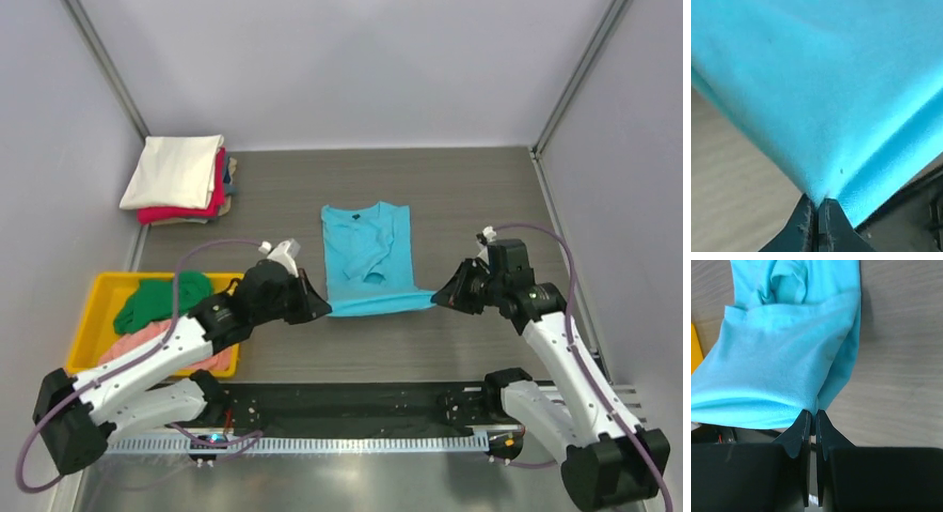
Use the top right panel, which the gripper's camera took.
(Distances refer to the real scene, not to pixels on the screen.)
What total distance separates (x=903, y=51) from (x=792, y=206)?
0.164 meters

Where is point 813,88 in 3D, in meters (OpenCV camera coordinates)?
(-0.001, -0.015, 0.177)

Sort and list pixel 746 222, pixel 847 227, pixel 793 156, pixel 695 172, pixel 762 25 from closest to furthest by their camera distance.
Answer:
pixel 847 227 < pixel 793 156 < pixel 762 25 < pixel 695 172 < pixel 746 222

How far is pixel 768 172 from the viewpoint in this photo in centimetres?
30.9

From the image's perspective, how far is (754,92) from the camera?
16.9cm

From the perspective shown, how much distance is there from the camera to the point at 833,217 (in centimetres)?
11.7

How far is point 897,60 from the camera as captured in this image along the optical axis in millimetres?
202

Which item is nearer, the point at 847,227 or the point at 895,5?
the point at 847,227

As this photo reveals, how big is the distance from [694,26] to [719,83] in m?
0.038

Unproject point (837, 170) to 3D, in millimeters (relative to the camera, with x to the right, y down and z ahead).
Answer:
(7, 16, 148)

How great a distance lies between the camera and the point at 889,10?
24.5cm

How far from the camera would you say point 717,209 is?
0.932ft

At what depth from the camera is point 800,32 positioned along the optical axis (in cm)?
20.4

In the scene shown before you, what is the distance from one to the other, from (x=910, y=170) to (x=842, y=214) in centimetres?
6.8

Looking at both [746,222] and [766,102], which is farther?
[746,222]

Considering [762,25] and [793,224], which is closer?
[793,224]

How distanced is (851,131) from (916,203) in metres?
0.289

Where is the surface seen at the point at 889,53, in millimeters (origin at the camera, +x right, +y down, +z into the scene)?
(35, -34, 205)

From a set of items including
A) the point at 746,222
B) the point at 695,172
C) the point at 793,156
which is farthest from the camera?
the point at 746,222

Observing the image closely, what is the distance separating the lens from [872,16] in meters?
0.236

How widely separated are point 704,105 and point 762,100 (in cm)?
11.8

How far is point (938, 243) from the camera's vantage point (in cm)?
45.4

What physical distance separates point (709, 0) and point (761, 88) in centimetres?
6.2
